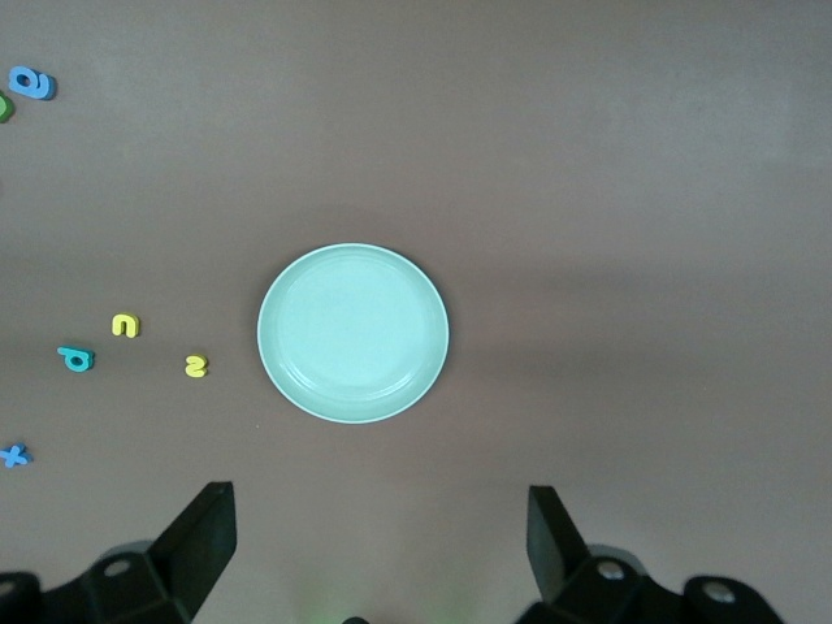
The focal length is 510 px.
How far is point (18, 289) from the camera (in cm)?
51.4
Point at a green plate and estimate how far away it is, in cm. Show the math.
Position in the image: (354, 332)
Edge pixels: (256, 333), (449, 333)
Apparent size = 449 - 256 = 193 px
Physical size: about 19.9 cm
Distance from the camera = focal length * physical size / apparent size = 510 * 19.9 / 193 = 52.6 cm
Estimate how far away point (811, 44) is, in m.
0.486
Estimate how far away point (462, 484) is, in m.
0.615
